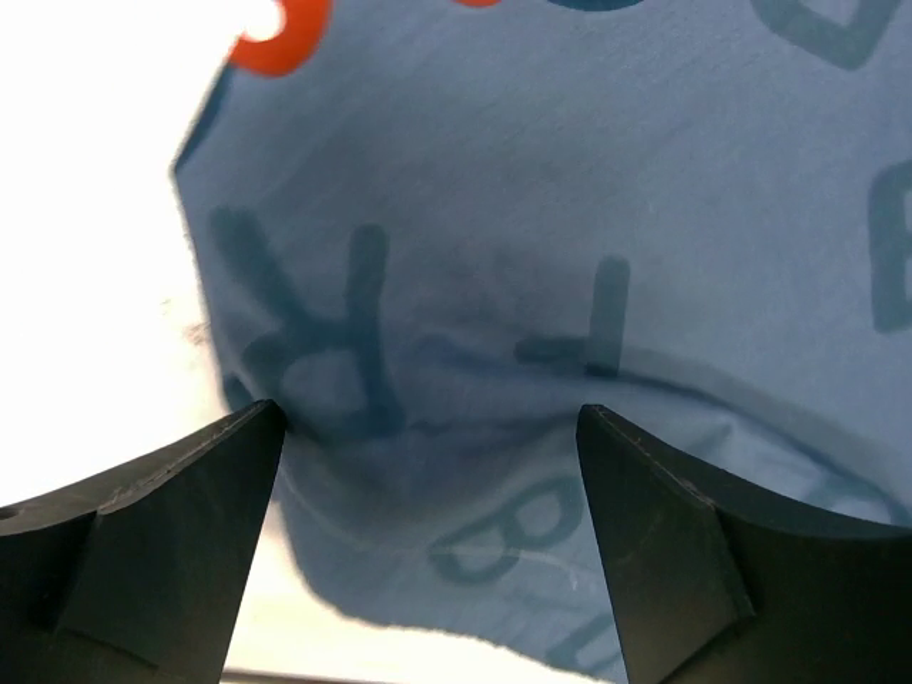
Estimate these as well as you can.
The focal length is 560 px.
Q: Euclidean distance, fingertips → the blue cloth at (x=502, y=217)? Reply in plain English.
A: The separation between the fingertips and the blue cloth at (x=502, y=217) measures 5.7 centimeters.
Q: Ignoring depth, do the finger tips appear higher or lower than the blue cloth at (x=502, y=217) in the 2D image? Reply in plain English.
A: In the 2D image, the finger tips appear lower than the blue cloth at (x=502, y=217).
